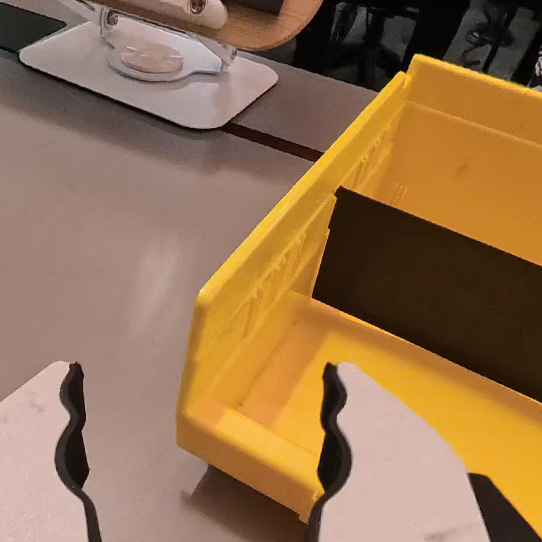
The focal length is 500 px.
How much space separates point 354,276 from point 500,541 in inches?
9.41

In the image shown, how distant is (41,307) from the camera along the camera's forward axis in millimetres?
288

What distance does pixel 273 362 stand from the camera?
28.7 centimetres

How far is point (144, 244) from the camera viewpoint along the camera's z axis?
0.35 meters

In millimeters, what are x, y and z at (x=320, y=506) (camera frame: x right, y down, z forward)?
(8, 39, 78)

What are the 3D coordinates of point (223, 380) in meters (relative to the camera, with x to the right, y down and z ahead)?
(-0.021, 0.050, 0.219)

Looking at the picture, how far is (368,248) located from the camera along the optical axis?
0.970 feet

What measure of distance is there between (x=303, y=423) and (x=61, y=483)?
0.20 metres

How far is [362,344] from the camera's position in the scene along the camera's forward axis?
1.017 feet

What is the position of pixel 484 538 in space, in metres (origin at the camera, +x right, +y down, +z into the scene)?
(0.033, 0.041, 0.074)

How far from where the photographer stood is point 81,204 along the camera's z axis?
0.37 m

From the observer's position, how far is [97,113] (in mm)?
475

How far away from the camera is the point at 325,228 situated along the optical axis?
0.29 m

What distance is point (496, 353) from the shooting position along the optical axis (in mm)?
296
